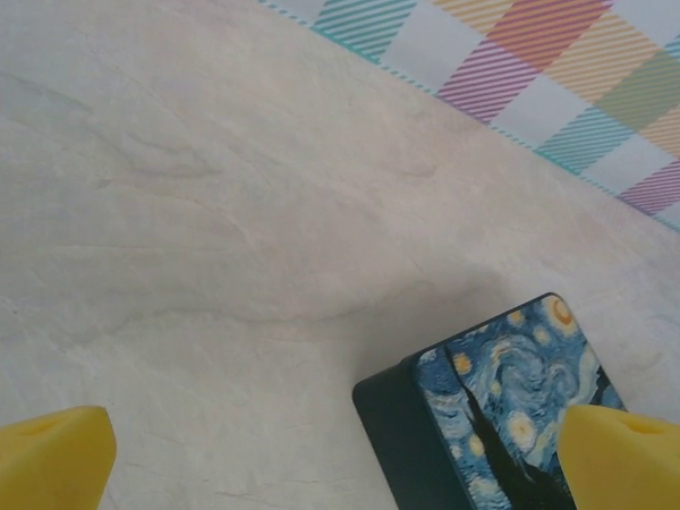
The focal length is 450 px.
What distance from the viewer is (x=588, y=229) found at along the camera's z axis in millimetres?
582

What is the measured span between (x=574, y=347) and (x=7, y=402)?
361mm

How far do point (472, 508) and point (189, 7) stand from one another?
461mm

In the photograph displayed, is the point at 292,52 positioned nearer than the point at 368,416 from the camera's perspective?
No

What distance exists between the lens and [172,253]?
0.297 meters

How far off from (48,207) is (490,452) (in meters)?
0.304

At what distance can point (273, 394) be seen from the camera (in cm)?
28.5

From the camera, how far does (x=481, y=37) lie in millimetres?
508

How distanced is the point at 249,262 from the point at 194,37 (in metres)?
0.226

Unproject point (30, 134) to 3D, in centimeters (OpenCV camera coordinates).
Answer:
(-20.4, -8.0, 28.8)

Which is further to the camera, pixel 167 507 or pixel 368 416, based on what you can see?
pixel 368 416

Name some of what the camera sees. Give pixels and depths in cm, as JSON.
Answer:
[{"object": "box", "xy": [509, 419], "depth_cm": 27.0}]

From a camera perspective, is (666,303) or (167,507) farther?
(666,303)

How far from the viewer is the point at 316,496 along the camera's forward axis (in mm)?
269

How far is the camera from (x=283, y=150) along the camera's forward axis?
389mm

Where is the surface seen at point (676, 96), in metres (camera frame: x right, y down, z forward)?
(0.414, -0.195, 0.553)

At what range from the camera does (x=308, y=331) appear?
319 millimetres

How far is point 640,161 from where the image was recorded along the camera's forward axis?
2.094 feet
